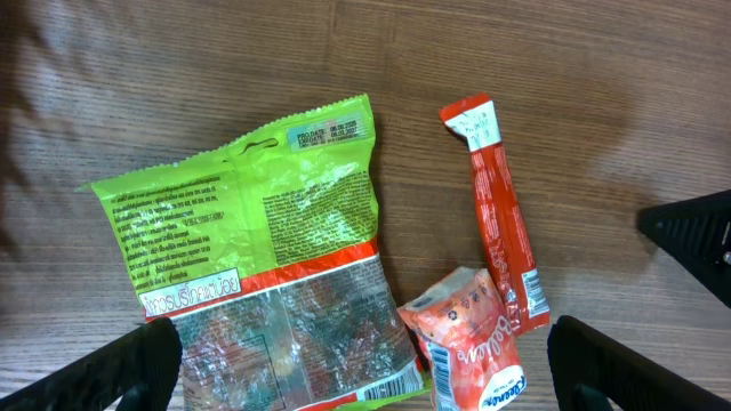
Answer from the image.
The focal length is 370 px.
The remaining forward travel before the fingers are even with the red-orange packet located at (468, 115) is 14.8cm.
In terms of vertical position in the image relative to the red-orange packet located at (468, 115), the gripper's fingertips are further down.
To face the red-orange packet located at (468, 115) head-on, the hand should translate 6.0cm to the right and 2.4cm up.
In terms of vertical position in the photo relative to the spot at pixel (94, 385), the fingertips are further up.
